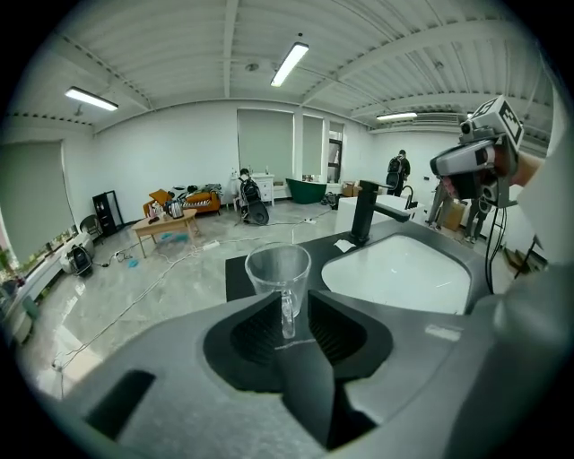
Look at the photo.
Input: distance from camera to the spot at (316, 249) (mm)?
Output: Around 366 mm
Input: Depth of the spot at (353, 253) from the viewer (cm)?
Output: Around 36 cm
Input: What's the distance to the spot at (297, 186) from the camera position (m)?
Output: Around 3.37 m
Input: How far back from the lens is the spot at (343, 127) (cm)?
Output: Around 392 cm
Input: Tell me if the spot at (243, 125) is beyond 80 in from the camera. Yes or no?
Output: Yes
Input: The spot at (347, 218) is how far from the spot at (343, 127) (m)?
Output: Around 4.13 m
